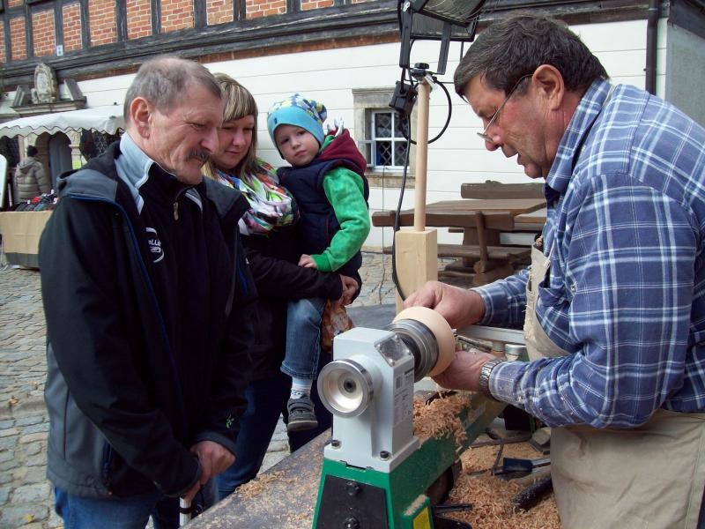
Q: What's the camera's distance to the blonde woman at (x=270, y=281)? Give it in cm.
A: 221.7 centimeters
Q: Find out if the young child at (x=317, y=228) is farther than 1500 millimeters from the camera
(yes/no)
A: Yes
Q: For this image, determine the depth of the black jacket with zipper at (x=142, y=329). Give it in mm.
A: 1688 millimeters
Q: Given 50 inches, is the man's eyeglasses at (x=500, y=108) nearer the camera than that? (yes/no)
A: No
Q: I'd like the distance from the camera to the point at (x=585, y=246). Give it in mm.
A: 1479 millimeters
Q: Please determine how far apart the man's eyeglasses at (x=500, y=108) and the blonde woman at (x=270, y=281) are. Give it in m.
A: 0.787 meters
